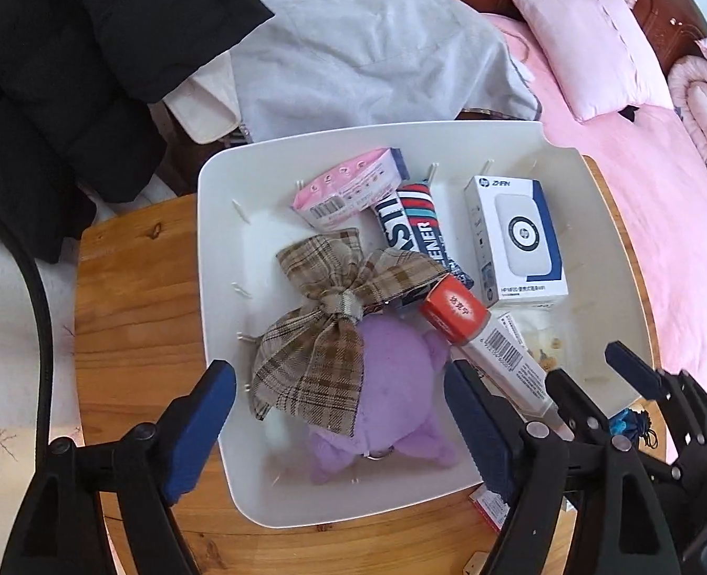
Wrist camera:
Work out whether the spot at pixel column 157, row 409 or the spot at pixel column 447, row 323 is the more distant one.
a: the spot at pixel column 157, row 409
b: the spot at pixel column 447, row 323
a: the spot at pixel column 157, row 409
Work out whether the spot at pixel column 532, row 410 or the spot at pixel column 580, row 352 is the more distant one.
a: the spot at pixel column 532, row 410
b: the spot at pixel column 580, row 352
b: the spot at pixel column 580, row 352
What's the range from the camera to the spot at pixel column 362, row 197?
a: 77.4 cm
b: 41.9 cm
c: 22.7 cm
c: 22.7 cm
